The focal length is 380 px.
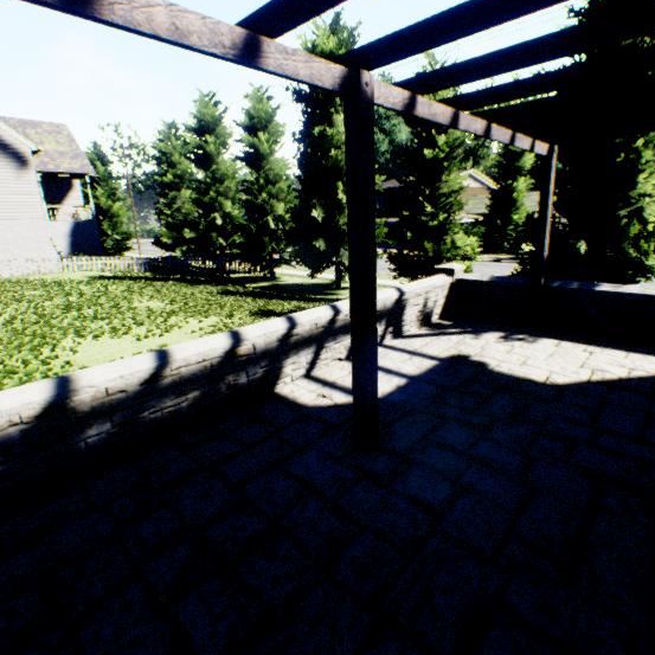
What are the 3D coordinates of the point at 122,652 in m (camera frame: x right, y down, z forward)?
(-1.01, 1.60, 1.99)

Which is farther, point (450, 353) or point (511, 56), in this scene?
point (450, 353)

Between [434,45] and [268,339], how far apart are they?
3274 millimetres

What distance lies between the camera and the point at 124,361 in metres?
3.55

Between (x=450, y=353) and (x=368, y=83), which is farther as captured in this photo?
(x=450, y=353)

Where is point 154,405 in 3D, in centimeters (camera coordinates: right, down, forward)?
(-164, 74, 371)

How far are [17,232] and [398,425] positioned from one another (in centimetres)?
2278

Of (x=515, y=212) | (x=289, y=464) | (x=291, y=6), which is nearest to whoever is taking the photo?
(x=291, y=6)

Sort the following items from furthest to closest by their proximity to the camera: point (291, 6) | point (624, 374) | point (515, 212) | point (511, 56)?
point (515, 212) → point (624, 374) → point (511, 56) → point (291, 6)

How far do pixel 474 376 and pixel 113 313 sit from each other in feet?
30.3

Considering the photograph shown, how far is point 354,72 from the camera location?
8.40 ft

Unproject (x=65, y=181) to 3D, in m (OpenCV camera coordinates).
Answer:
(-20.58, -11.52, 30.11)

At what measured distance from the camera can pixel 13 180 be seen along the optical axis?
18.6m

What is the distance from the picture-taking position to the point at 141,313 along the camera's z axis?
10.6 meters

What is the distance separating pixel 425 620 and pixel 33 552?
2487 millimetres

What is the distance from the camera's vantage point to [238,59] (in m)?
1.97

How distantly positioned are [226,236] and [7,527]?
966 inches

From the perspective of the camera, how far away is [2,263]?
57.0ft

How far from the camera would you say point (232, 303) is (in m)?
12.2

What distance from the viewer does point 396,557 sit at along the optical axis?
7.84ft

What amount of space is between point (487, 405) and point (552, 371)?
56.6 inches

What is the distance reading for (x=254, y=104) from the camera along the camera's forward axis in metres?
19.2

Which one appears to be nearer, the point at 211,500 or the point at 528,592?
the point at 528,592
